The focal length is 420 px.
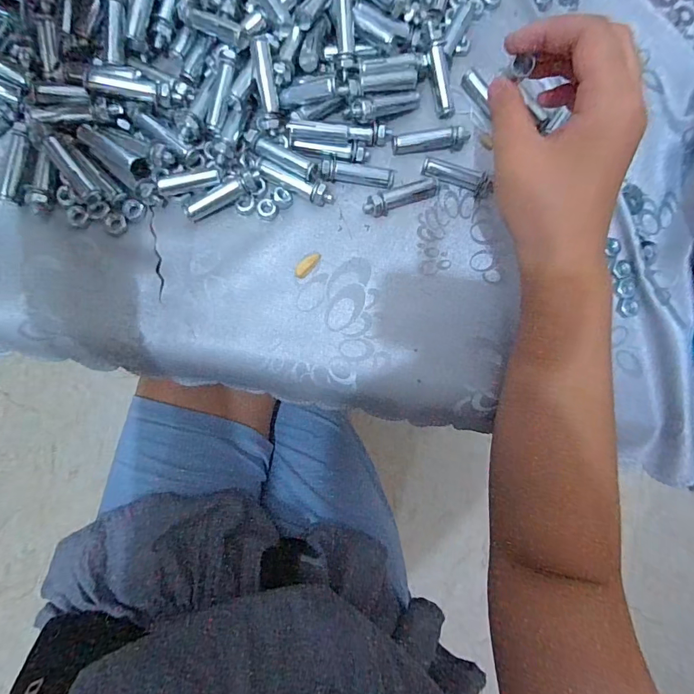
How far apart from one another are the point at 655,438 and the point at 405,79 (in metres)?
0.307

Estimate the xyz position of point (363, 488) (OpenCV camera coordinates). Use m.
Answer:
(0.020, 0.174, 0.509)

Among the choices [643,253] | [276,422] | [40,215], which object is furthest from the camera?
[276,422]

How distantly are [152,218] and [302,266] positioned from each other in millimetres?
104

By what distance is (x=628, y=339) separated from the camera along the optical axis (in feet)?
1.013

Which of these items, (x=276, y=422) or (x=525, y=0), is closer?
(x=525, y=0)

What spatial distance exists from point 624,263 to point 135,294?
342 mm

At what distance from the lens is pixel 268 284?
11.15 inches

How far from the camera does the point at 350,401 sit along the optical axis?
299mm

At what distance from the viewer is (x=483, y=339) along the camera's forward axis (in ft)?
0.967

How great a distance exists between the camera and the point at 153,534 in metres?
0.380

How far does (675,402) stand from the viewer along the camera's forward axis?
0.293 m

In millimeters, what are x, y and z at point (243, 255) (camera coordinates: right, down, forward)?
(-71, -62, 286)

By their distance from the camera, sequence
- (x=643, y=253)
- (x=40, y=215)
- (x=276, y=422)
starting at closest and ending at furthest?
(x=40, y=215) < (x=643, y=253) < (x=276, y=422)

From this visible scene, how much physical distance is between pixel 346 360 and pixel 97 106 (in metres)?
0.223

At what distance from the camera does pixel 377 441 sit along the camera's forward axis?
41.87 inches

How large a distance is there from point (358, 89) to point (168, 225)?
15.4 centimetres

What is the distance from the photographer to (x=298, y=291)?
284 mm

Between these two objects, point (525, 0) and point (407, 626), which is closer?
point (525, 0)

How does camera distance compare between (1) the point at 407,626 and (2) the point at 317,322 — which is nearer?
(2) the point at 317,322

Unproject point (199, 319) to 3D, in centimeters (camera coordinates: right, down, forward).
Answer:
(-9.8, -1.8, 27.7)

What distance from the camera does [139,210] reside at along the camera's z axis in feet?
0.912

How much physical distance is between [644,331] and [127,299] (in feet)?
1.170
